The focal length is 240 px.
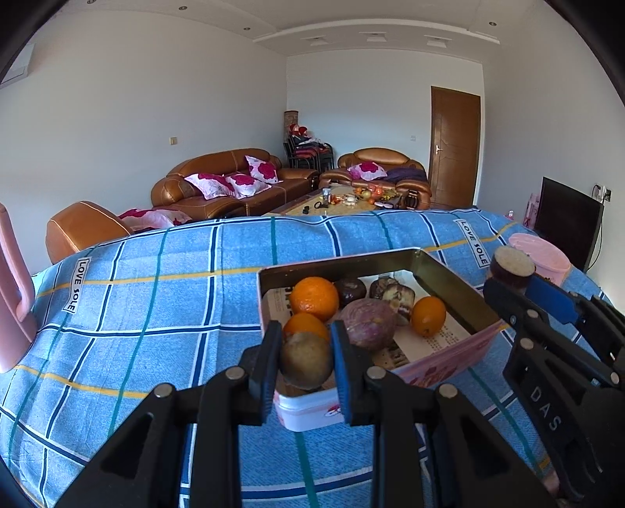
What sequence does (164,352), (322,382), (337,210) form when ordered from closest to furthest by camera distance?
(322,382) → (164,352) → (337,210)

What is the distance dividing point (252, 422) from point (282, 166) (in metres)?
4.092

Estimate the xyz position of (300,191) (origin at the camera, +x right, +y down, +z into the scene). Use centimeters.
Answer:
(-5.7, -95.4, 290.2)

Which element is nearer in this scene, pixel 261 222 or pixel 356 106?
pixel 261 222

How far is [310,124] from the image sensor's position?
3.748 m

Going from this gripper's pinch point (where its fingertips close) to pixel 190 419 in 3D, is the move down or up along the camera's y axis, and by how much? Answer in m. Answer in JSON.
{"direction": "down", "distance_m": 0.018}

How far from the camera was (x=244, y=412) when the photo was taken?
66 mm

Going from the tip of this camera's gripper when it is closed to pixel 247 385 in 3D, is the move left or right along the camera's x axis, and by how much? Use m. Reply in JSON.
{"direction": "left", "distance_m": 0.021}

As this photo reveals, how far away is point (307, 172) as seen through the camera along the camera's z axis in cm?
325.0

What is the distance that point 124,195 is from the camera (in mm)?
1725

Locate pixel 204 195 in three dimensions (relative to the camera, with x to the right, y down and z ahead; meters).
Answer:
(-0.887, -0.632, 1.912)

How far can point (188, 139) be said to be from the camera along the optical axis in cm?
221.6

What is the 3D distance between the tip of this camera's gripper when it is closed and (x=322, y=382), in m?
0.038

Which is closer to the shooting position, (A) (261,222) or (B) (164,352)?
(B) (164,352)

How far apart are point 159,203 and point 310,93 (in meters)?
3.295

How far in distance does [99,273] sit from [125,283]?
0.193 ft

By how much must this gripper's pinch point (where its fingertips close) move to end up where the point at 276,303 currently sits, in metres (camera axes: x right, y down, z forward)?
(-0.030, 0.003, 0.117)

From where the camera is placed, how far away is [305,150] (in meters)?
3.460

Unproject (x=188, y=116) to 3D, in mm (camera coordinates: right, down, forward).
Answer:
(-1340, -1731, 2108)

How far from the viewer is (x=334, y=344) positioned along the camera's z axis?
0.104 m

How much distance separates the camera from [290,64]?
3279 millimetres

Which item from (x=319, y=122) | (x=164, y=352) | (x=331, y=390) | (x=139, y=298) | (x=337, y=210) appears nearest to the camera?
(x=331, y=390)

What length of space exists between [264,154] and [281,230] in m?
3.280

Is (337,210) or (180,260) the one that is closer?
(180,260)

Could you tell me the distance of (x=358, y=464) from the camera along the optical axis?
111mm

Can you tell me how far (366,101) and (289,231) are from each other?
415.4 centimetres

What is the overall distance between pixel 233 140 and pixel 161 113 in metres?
1.191
